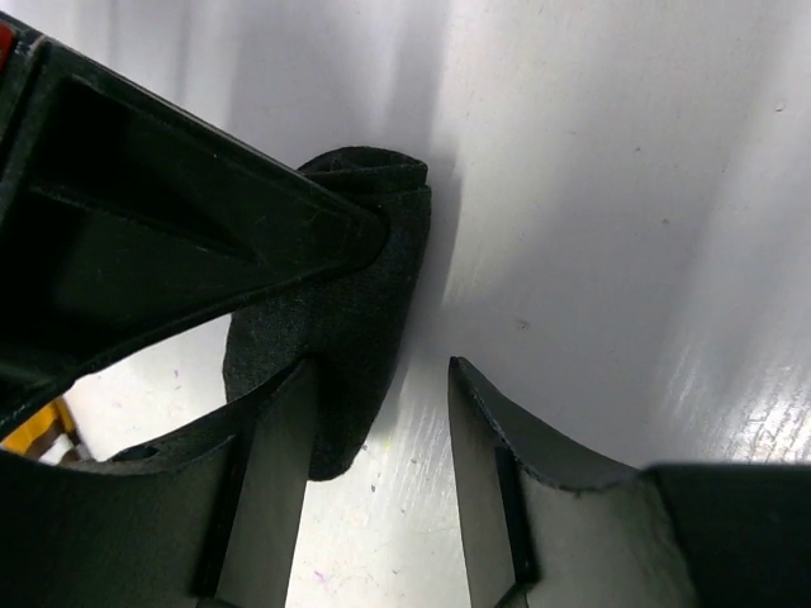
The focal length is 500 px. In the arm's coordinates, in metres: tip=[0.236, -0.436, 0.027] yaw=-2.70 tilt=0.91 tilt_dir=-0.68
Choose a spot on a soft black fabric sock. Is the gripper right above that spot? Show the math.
Soft black fabric sock: pixel (345, 322)
Where the gripper would land: (383, 366)
Error right in the picture ≈ -0.006 m
Error up in the picture ≈ 0.014 m
Picture right, in the arm's axes = (cos(yaw), sin(yaw)) = (cos(-2.70), sin(-2.70)) = (-0.904, -0.427)
Picture up, in the arm's axes = (-sin(yaw), cos(yaw)) = (0.427, -0.904)
Move = error right · picture right + error up · picture up = -0.006 · (-0.904, -0.427) + 0.014 · (0.427, -0.904) = (0.011, -0.010) m
New position = tip + move = (0.236, -0.436) + (0.011, -0.010) = (0.247, -0.446) m
Distance to move = √(0.011² + (-0.010)²) = 0.015 m
Lined up (within 0.02 m)? 0.015 < 0.02, so yes
